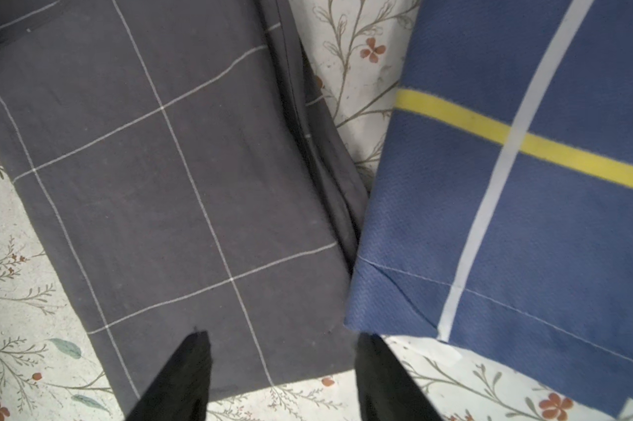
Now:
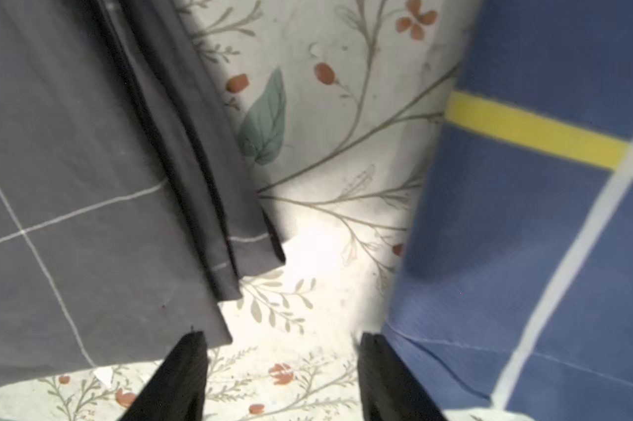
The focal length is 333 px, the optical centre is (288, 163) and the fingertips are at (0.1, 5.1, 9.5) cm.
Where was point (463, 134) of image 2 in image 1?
[402, 113]
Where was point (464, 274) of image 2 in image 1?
[410, 214]
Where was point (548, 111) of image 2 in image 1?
[453, 99]
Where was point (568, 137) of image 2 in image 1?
[469, 118]
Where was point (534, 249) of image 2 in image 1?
[456, 198]
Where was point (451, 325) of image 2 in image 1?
[403, 256]
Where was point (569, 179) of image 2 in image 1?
[473, 147]
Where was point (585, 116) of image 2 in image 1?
[478, 104]
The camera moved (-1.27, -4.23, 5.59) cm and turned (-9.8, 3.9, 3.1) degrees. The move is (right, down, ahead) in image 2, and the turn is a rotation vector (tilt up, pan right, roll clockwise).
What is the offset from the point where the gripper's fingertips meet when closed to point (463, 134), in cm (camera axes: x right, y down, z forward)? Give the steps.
In image 1: (402, 113)
Lens distortion: small
Corrected for the turn = (402, 113) rotated by (9.8, -3.9, -3.1) degrees = (377, 49)
Disparity in x = 377 - 463 = -86 px
Pixels from centre = 377 - 288 = 89 px
Depth = (focal length * move right - pixels from centre * move ahead) / disparity = (333 * (-1.27) - 89 * 5.59) / (-86) = (-422.91 - 497.51) / (-86) = -920.42 / (-86) = 10.7 cm
Right of the camera = (x - centre x) * depth / focal length = (463 - 288) * 10.7 / 333 = 5.6 cm
Down from the camera = (y - centre y) * depth / focal length = (134 - 163) * 10.7 / 333 = -0.9 cm
Offset = (right, down, depth) - fingertips = (5.6, -0.9, 10.7) - (0.1, 5.1, 9.5) = (5.5, -6.0, 1.2) cm
Between the fingers? no
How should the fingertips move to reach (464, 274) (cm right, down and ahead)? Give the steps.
In image 1: (410, 214)
Lens distortion: small
Corrected for the turn = (410, 214) rotated by (9.8, -3.9, -3.1) degrees = (385, 150)
Disparity in y = 150 - 274 = -124 px
Pixels from centre = 150 - 163 = -13 px
Depth = (focal length * move down - pixels from centre * move ahead) / disparity = (333 * (-4.23) - (-13) * 5.59) / (-124) = (-1408.59 - (-72.67)) / (-124) = -1335.92 / (-124) = 10.8 cm
Right of the camera: about 5.8 cm
Down from the camera: about 3.4 cm
Offset = (right, down, depth) - fingertips = (5.8, 3.4, 10.8) - (0.1, 5.1, 9.5) = (5.7, -1.7, 1.3) cm
Between the fingers? no
